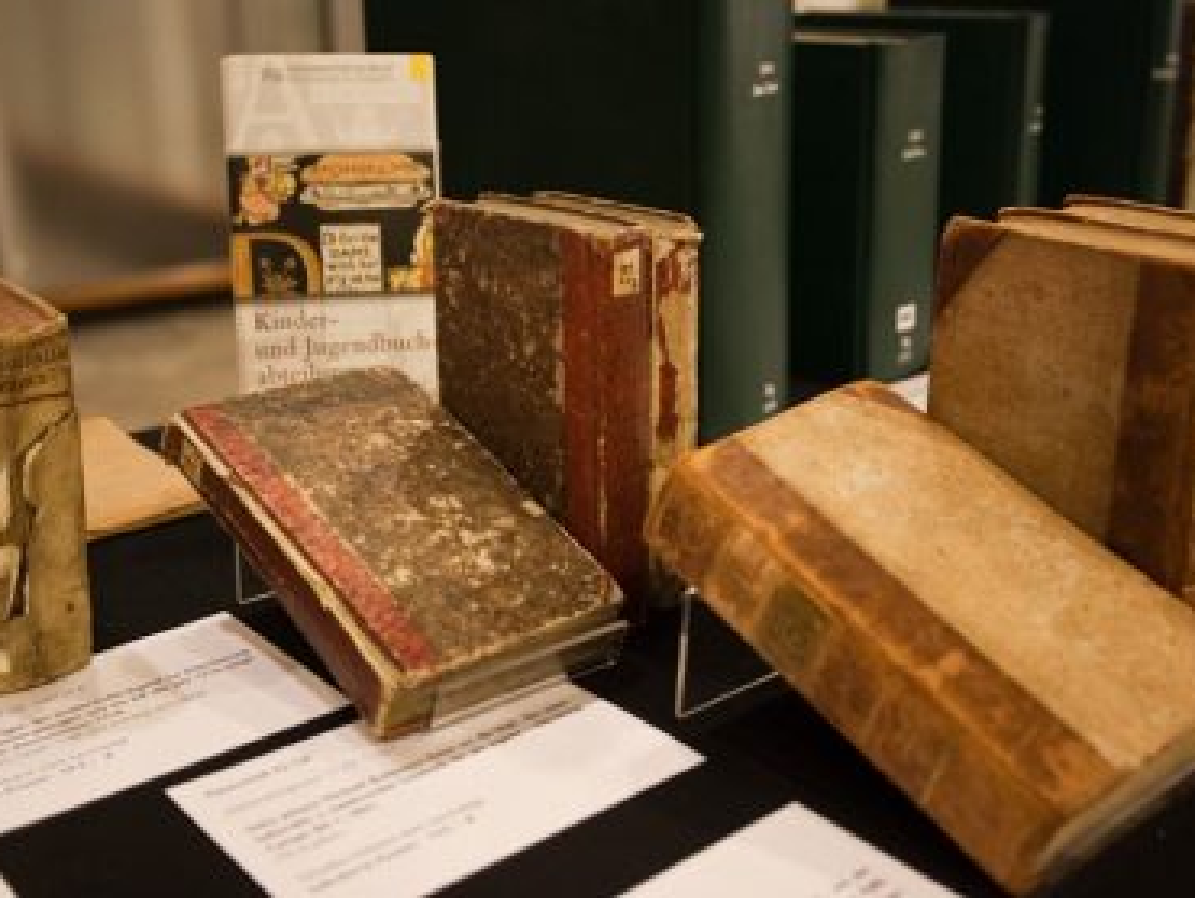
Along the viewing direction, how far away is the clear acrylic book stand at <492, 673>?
76.5 centimeters
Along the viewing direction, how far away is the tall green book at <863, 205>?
105.5 centimeters
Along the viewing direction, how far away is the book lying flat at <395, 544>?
78.6 centimeters
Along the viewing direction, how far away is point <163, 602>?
86.6 centimeters
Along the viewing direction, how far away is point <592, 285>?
78.8 centimeters
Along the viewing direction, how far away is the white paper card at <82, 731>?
76.1 centimeters
